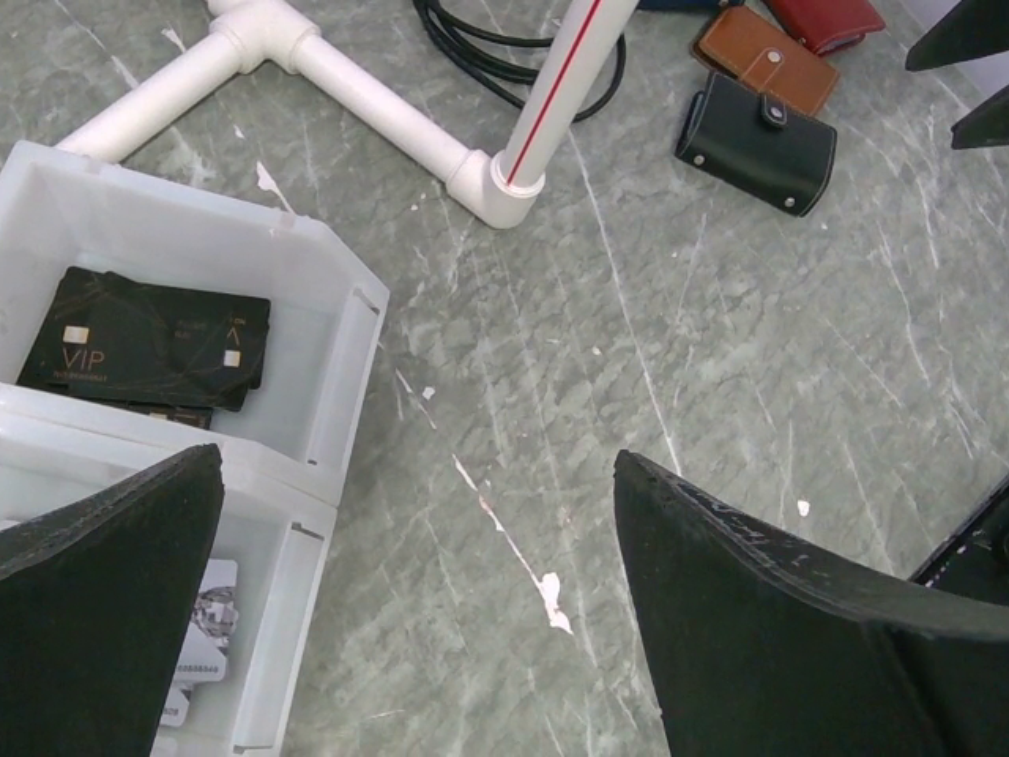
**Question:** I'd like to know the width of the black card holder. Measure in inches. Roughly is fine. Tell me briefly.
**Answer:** Probably around 3 inches.

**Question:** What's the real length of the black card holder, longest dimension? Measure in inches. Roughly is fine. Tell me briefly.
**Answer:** Roughly 4 inches at its longest.

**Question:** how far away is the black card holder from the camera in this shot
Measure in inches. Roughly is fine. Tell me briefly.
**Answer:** The camera is 19 inches from the black card holder.

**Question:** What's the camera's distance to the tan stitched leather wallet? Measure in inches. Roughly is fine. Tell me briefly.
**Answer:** Approximately 20 inches.

